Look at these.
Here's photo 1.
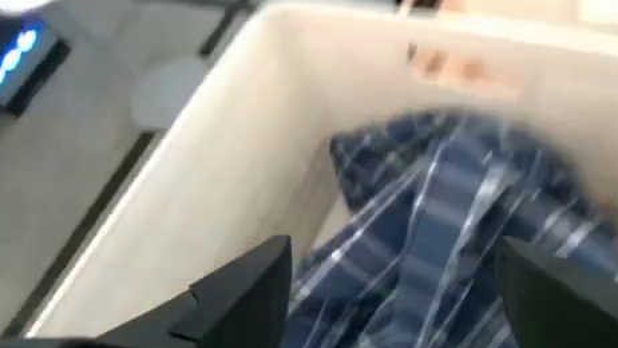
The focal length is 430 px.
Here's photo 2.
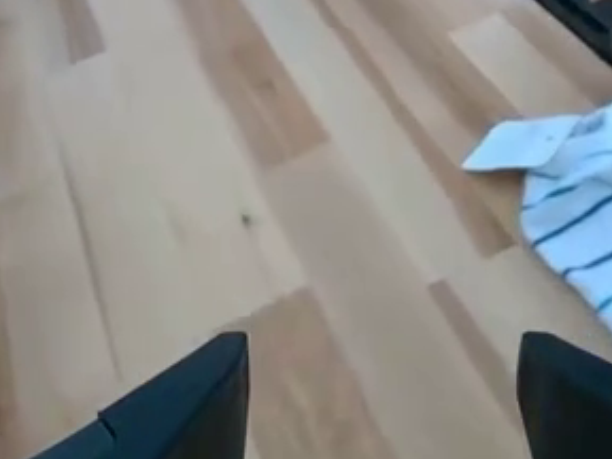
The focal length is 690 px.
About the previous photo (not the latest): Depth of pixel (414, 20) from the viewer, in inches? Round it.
10 inches from the camera.
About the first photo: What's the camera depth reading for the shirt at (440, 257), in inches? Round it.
It's 10 inches away.
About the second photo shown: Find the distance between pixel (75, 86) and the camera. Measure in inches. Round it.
Approximately 16 inches.
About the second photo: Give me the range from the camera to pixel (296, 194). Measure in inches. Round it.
About 13 inches.
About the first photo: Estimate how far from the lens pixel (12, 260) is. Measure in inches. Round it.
Its depth is about 68 inches.
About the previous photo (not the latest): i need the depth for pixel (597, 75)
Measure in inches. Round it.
Roughly 9 inches from the viewpoint.
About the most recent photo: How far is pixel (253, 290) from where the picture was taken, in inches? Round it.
About 12 inches.
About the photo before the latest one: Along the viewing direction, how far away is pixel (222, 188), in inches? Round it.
Close to 12 inches.
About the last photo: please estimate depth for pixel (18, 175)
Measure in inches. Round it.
Pixel (18, 175) sits about 15 inches away.
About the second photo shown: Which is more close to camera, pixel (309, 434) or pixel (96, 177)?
Pretty sure it's pixel (309, 434).
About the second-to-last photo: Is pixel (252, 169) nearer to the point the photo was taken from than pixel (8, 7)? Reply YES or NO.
YES.
